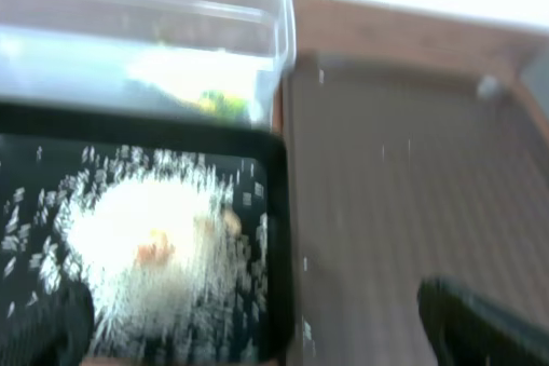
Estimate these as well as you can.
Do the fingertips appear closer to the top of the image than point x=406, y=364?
Yes.
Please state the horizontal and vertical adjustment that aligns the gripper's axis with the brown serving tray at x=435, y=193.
Go 175 mm to the right and 95 mm down.
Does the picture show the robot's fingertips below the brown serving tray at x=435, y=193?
Yes.
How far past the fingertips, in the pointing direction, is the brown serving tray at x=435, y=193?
Still 224 mm.
